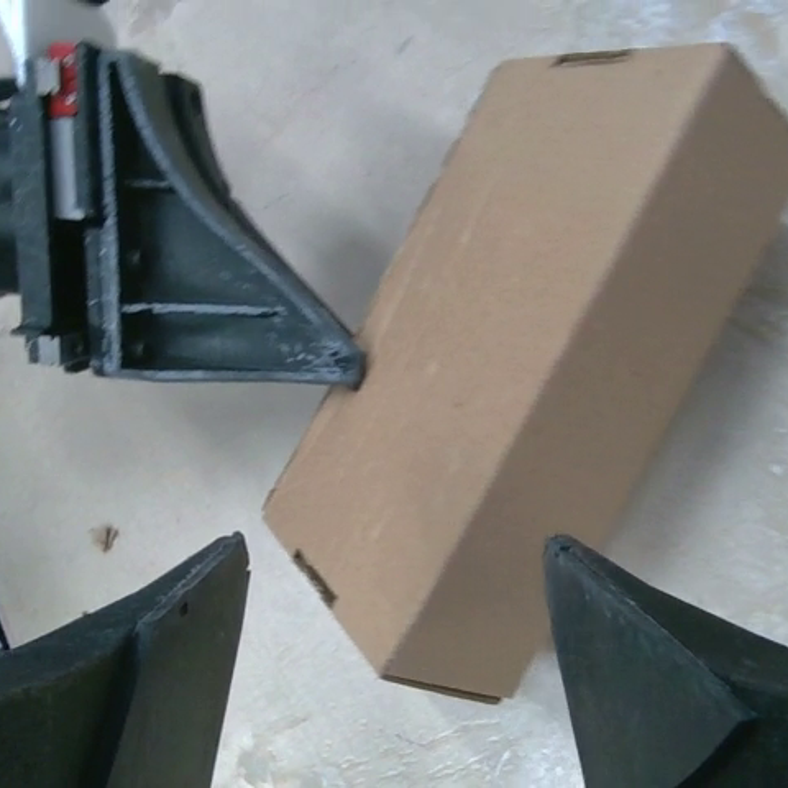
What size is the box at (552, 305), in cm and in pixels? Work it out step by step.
Real size ≈ 17.8 cm
Edges: (366, 656), (690, 46)
Size in pixels = √((690 - 366)² + (656 - 46)²) = 691 px
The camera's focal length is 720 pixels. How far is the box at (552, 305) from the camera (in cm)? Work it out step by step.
Depth = focal length · real size / size in pixels = 720 · 17.8 / 691 = 18.5 cm
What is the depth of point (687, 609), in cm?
9.8
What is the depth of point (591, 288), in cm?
17.7
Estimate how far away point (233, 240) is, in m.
0.225
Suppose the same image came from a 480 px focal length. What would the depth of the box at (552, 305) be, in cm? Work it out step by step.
Depth = focal length · real size / size in pixels = 480 · 17.8 / 691 = 12.4 cm
